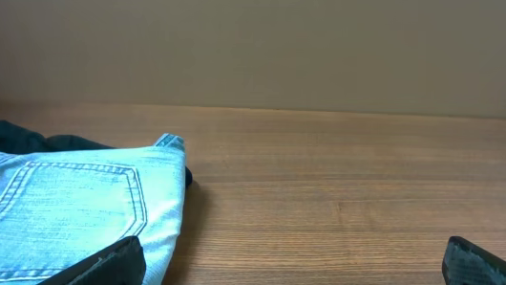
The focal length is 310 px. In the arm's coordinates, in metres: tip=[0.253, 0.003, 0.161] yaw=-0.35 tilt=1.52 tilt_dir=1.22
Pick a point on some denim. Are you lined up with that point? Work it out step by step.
Denim: at (76, 199)
Where the gripper would land, going straight down: below the image
Error right in the image ≈ -0.190 m
Error up in the image ≈ 0.151 m
Image right, in the arm's axes = (cos(yaw), sin(yaw)) = (cos(-0.35), sin(-0.35)) = (0.939, -0.343)
Image up, in the arm's axes = (-sin(yaw), cos(yaw)) = (0.343, 0.939)
Move = error right × image right + error up × image up = -0.190 × (0.939, -0.343) + 0.151 × (0.343, 0.939) = (-0.127, 0.207) m
Target = tip + move = (0.253, 0.003) + (-0.127, 0.207) = (0.126, 0.210) m
Length of the move = √((-0.127)² + 0.207²) = 0.243 m
Lined up (within 0.02 m)? 0.243 ≥ 0.02, so no
